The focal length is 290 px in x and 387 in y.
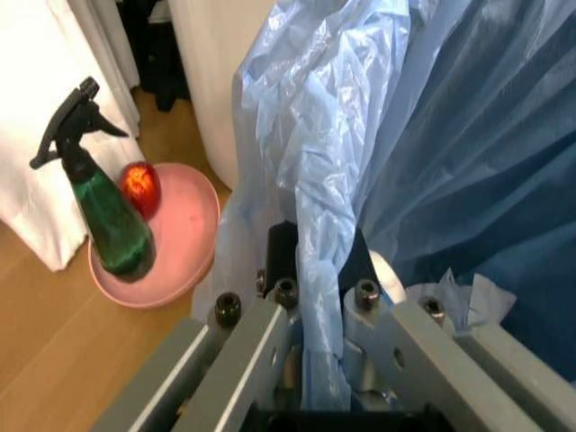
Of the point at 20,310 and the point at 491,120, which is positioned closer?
the point at 491,120

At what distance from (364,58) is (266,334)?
88 mm

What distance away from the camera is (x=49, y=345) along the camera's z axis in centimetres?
42.8

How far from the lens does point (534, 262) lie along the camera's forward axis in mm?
207

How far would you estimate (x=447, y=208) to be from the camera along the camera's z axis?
22.9 centimetres

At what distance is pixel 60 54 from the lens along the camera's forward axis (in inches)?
14.21

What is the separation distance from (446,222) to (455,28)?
11.8 centimetres

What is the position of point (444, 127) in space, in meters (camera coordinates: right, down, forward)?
(0.103, -0.045, 0.194)

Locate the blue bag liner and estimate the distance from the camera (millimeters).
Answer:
[315,161], 103 millimeters

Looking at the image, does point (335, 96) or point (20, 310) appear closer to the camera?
point (335, 96)

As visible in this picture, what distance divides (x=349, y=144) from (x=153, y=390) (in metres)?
0.085

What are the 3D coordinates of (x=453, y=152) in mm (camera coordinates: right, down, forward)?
(114, -34, 202)

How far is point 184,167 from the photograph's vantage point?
53.1 centimetres

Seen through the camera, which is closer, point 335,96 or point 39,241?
point 335,96

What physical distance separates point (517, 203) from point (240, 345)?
0.216 meters

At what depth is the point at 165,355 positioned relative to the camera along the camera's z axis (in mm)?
73

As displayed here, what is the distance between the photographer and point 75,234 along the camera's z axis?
46.8 centimetres

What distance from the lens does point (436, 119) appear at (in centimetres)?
19.1
